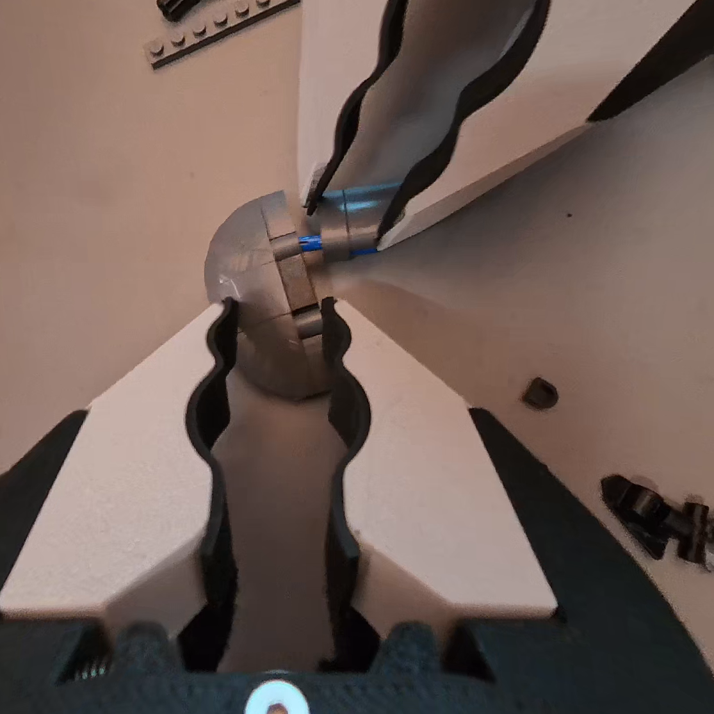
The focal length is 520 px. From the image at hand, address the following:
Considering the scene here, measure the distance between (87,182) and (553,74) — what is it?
14.0cm

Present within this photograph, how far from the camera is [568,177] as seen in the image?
0.177m

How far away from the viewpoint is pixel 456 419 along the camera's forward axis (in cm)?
9.5

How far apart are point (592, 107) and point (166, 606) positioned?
0.123 m

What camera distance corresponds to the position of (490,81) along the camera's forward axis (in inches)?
4.88

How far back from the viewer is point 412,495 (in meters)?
0.079

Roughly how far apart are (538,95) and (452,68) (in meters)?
0.076

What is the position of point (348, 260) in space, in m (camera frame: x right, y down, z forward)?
(-0.005, -0.030, 0.159)

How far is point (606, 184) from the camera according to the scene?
178 mm

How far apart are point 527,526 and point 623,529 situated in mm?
103

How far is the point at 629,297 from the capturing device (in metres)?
0.173

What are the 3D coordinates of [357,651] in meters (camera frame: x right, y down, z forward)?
(-0.002, 0.084, 0.149)

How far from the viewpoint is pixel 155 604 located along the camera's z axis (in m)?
0.063

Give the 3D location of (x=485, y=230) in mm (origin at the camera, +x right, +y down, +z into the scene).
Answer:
(38, -40, 172)

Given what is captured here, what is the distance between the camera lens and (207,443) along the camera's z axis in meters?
0.101

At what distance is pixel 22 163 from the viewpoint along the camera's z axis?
16.1cm

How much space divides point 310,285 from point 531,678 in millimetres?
113
